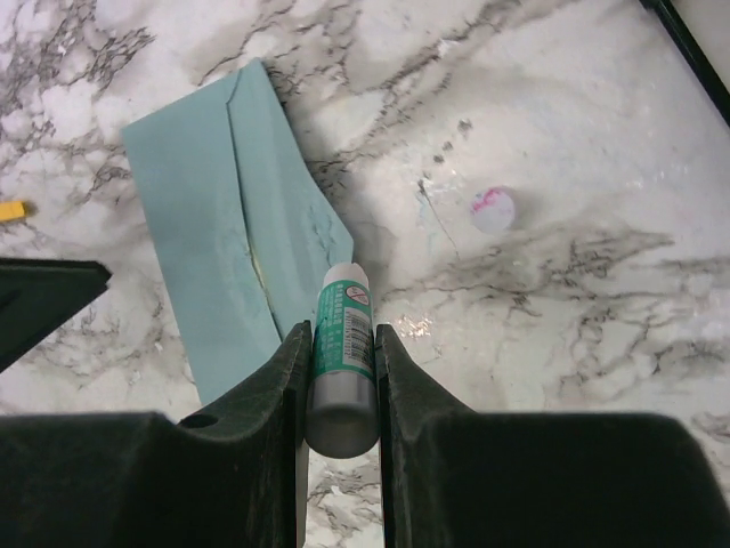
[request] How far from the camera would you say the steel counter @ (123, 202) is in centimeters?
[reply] steel counter not visible
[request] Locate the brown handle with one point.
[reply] not in view
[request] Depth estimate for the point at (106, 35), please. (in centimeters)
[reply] around 29.6 cm
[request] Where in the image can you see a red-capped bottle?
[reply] not found
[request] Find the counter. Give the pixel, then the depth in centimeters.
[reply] (593, 137), 19.0 cm
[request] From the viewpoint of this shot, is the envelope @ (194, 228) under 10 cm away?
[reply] no
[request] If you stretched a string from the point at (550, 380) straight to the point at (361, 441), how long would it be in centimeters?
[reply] around 14.1 cm
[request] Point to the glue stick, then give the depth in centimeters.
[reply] (342, 343), 12.7 cm
